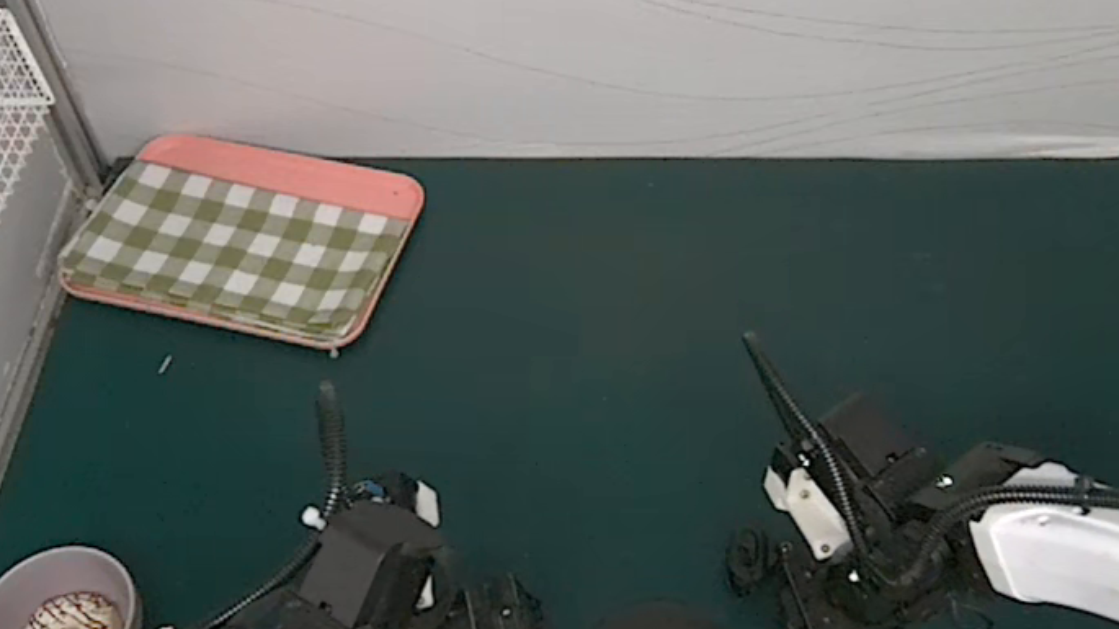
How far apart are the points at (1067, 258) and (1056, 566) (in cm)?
64.1
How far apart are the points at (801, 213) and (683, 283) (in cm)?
15.8
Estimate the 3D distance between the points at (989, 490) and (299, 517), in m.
0.382
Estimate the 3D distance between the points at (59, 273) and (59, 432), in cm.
16.8
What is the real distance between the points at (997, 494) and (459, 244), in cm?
65.5
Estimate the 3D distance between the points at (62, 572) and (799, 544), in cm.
54.2
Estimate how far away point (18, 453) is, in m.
1.020
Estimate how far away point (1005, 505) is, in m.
0.645
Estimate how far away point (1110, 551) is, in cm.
57.6
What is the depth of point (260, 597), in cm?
66.2
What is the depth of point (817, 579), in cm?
81.6
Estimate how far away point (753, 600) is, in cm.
93.2
